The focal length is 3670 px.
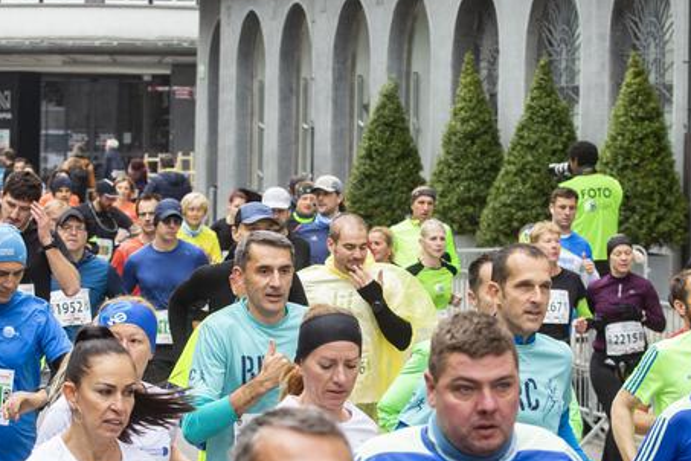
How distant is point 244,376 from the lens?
1380 centimetres

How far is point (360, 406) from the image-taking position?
16.5 m

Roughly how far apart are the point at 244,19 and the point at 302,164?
3893 mm

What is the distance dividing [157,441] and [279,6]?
51.9 metres

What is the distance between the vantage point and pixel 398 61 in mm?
55609

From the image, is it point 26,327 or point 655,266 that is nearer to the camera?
point 26,327

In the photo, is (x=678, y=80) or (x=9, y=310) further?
(x=678, y=80)

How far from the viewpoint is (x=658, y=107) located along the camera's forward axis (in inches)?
1569

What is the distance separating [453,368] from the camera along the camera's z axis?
8.47 meters

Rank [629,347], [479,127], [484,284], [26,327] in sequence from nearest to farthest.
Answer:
[484,284], [26,327], [629,347], [479,127]

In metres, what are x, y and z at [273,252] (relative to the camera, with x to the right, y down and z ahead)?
(-0.27, 0.08, 13.95)

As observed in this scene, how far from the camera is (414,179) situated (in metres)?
52.0

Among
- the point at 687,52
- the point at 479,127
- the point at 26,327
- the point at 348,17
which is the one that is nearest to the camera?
the point at 26,327

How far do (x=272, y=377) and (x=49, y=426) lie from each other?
3.15 ft

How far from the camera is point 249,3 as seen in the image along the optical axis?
66059 millimetres

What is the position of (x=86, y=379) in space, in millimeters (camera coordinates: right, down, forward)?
(-783, 449, 11084)

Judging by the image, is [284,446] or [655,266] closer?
[284,446]

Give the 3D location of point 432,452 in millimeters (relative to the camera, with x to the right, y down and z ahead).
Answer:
(204, 521, 8619)

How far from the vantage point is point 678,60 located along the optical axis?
40.1 metres

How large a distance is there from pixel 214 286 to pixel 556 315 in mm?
3625

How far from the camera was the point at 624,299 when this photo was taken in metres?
24.4

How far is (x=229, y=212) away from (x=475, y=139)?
57.2 feet

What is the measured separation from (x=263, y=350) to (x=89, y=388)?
287 centimetres
